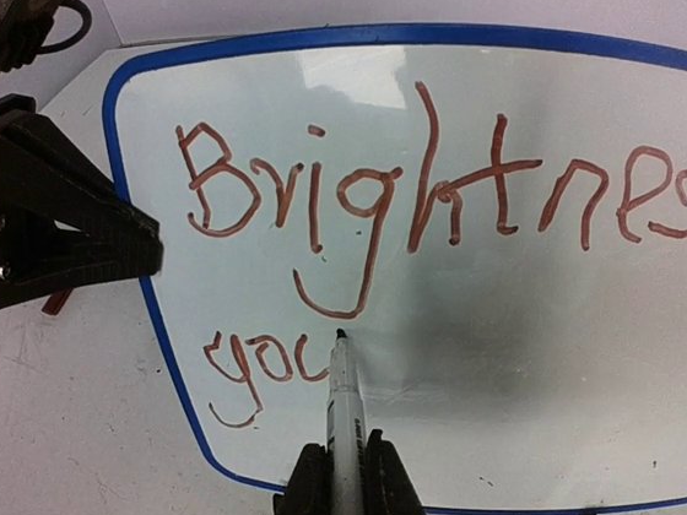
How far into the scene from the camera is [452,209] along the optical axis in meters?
0.118

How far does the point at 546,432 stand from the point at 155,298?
16.8 cm

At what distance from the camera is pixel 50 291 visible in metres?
0.139

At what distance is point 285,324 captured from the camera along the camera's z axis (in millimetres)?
150

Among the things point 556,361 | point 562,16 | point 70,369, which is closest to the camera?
point 556,361

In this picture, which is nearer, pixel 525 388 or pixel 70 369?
pixel 525 388

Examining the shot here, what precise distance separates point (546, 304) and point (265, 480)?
16.9cm

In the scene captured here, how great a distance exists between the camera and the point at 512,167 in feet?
0.355

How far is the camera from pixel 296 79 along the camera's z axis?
0.110 meters

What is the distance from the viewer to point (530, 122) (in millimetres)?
102

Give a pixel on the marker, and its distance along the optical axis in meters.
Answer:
[341,395], 0.112 meters

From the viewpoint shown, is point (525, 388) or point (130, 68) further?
point (525, 388)

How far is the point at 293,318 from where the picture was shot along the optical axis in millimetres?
148

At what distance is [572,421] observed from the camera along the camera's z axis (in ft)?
0.472

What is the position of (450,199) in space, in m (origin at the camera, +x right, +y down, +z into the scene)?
(0.030, -0.016, 0.117)

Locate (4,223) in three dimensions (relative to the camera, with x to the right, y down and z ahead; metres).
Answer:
(-0.122, -0.011, 0.118)

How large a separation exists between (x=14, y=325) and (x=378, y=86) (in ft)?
1.338

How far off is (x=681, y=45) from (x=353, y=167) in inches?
21.47
